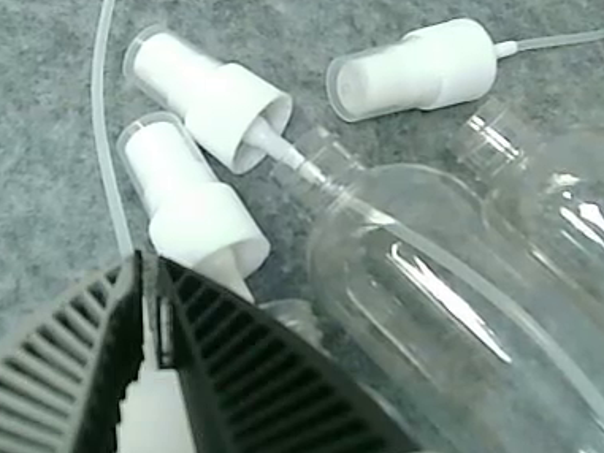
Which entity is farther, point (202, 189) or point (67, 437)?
point (202, 189)

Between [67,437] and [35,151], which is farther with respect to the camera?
[35,151]

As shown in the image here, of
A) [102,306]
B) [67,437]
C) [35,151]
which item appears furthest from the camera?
[35,151]

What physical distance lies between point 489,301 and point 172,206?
2.94 inches

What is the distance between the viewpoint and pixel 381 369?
0.564 ft

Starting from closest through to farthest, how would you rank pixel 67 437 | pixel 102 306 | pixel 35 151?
pixel 67 437, pixel 102 306, pixel 35 151

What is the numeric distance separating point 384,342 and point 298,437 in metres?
0.08

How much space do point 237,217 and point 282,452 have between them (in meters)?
0.08

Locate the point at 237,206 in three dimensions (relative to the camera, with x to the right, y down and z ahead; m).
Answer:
(-0.014, -0.004, 0.159)

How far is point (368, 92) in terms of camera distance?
0.18 m

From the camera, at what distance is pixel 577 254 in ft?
0.60

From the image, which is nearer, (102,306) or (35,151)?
(102,306)

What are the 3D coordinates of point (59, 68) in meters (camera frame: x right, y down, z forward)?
(-0.060, -0.039, 0.172)

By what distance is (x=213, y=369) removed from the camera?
0.336 ft

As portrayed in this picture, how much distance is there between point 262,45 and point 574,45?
3.82 inches

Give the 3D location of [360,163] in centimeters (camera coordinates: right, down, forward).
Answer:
(1.5, -1.6, 17.9)

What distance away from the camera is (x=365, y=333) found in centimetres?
17.0

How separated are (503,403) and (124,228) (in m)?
0.09

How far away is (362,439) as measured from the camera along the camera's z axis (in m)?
0.09

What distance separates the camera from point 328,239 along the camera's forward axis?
6.79 inches

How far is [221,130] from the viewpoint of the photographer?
0.560 feet

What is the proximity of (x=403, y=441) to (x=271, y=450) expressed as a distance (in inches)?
0.61

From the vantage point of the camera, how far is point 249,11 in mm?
196
